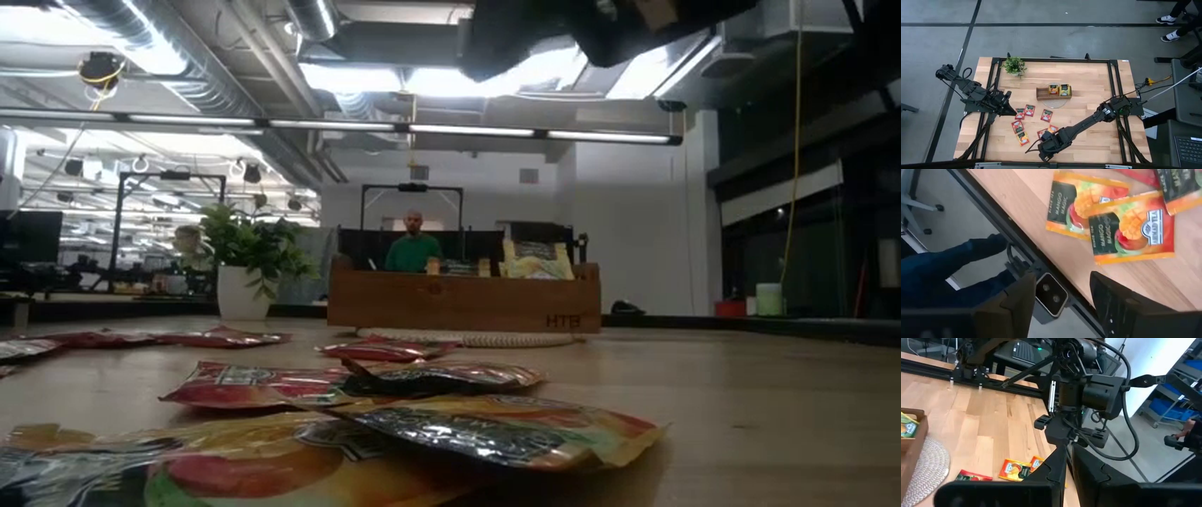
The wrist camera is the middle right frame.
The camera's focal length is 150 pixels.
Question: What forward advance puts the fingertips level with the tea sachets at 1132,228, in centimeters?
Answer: 5.4 cm

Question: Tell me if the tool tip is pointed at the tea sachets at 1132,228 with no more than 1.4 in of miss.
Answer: No

